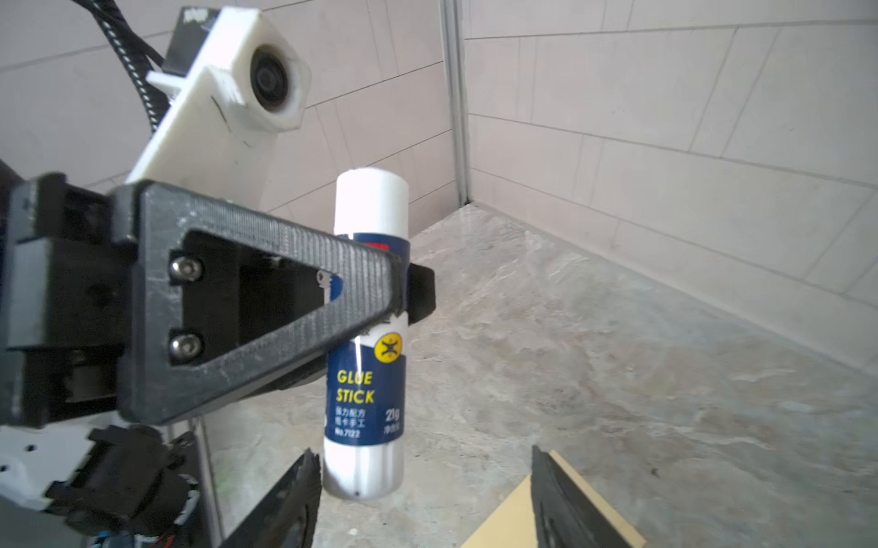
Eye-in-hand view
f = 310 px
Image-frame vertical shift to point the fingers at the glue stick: up
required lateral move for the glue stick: left
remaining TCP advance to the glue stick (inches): 0.4
